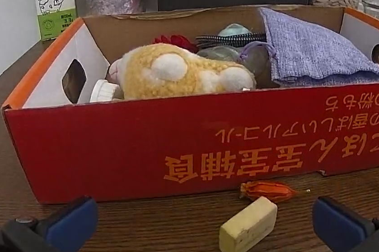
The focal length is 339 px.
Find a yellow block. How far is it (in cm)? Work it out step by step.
Location: (248, 227)
Edges: (219, 249), (277, 206)
Size in pixels = sqrt((277 - 219)^2 + (249 - 206)^2) = 72 px
Real size: about 3.7 cm
Depth = focal length * real size / size in pixels = 339 * 3.7 / 72 = 17.4 cm
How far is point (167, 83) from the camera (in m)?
0.234
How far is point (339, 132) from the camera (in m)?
0.200
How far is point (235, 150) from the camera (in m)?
0.195
